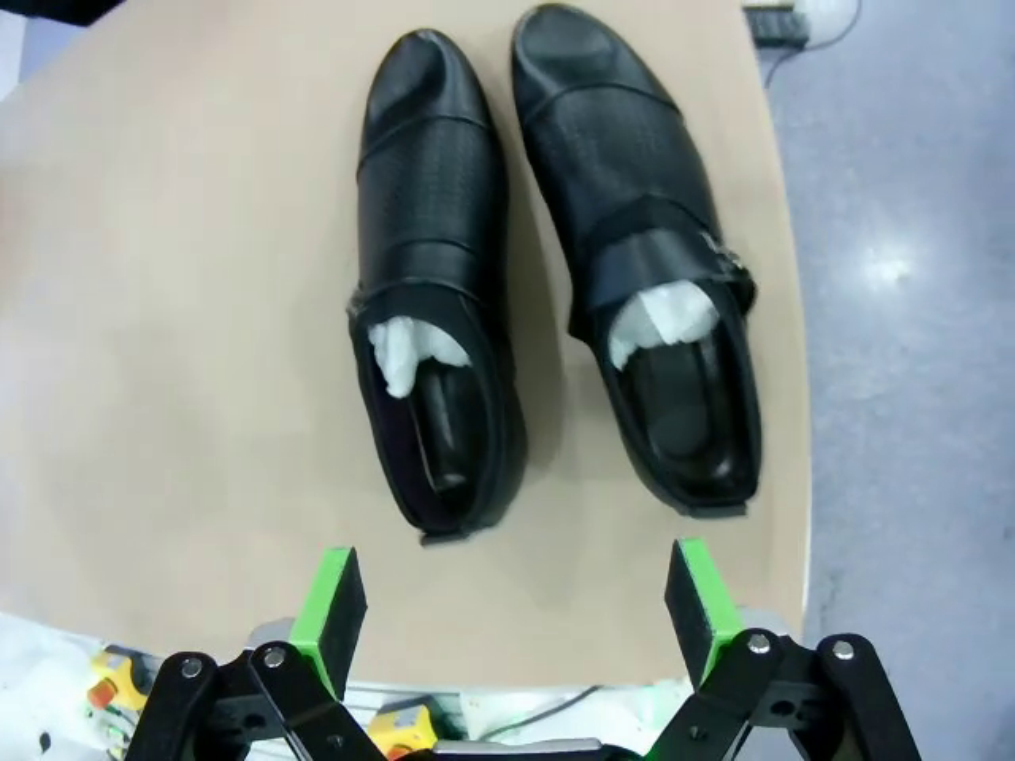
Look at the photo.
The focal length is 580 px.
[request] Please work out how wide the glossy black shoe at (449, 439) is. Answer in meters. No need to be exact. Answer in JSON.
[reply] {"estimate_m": 0.07}
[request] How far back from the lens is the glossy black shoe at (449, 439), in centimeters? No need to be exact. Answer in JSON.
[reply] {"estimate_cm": 29}
